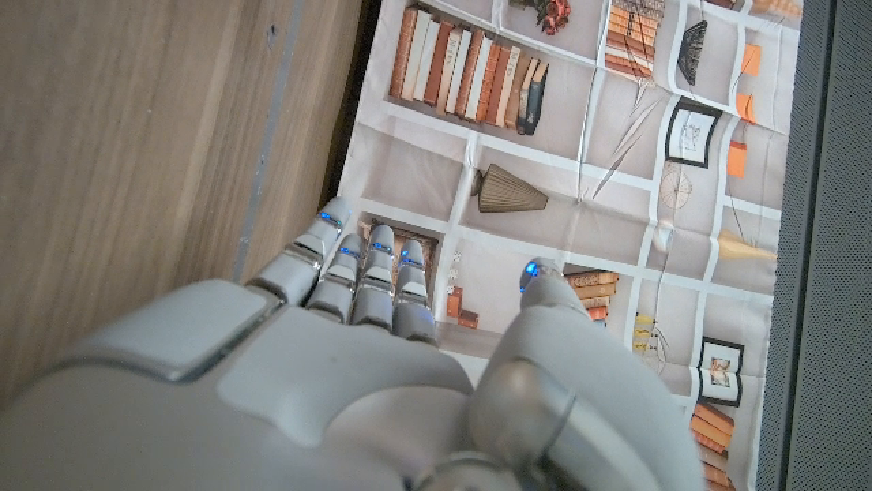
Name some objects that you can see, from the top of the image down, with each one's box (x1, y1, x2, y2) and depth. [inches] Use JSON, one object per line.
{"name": "printed bookshelf backdrop", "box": [339, 0, 801, 490], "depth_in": 21.6}
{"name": "brown wooden panel", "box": [243, 0, 361, 278], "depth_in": 13.4}
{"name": "brown wooden panel", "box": [174, 1, 294, 285], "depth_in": 8.1}

